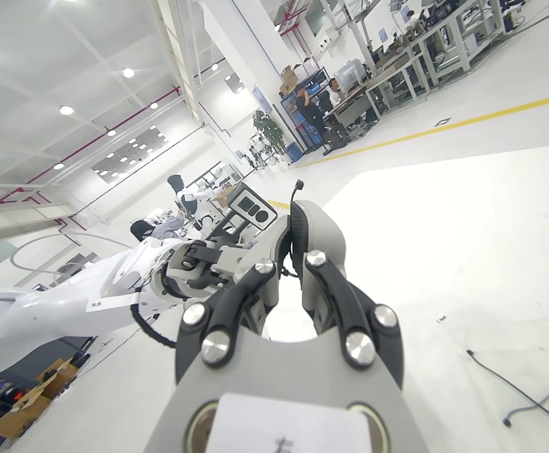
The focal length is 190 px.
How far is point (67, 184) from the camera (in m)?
5.247
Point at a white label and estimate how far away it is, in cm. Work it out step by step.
Location: (246, 424)
Endpoints: (213, 423), (367, 423)
Apparent span = 367 − 213 = 154 px
True span ≈ 3.5 cm
Distance = focal length × true span ÷ apparent span = 190 × 3.5 ÷ 154 = 4.3 cm
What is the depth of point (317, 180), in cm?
320.9
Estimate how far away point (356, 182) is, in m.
0.695
